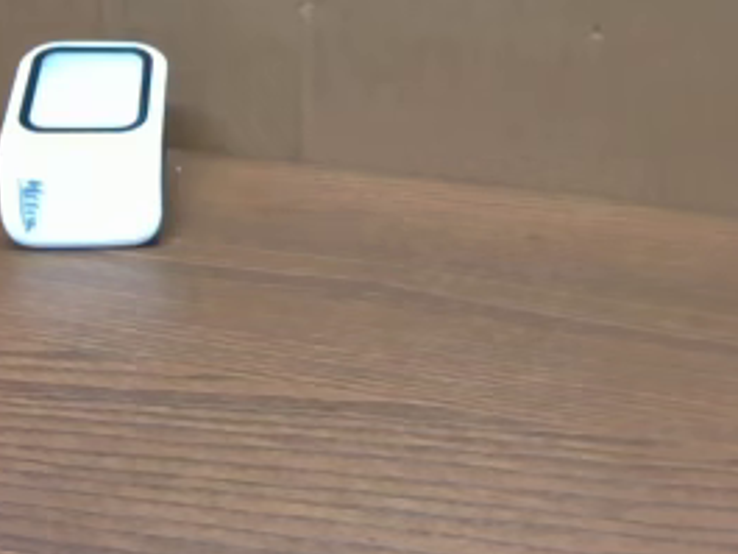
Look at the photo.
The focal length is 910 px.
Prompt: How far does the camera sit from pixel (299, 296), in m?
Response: roughly 0.493 meters

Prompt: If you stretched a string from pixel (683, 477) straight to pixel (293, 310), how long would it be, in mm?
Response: roughly 209 millimeters

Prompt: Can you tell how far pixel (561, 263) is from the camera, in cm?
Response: roughly 53.7 centimeters

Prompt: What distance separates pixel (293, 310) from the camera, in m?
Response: roughly 0.482 meters

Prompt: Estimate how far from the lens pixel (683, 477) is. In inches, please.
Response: roughly 15.0 inches

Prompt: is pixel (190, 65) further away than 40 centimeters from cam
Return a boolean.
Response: true

